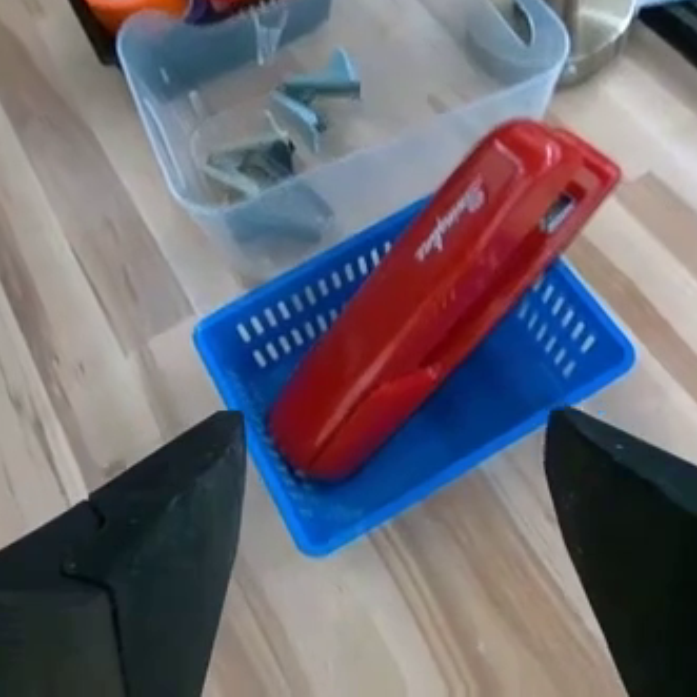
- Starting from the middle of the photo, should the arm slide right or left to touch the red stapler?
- Right.
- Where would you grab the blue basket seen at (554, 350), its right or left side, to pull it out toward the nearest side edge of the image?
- Right.
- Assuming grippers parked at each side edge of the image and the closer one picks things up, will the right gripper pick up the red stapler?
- Yes.
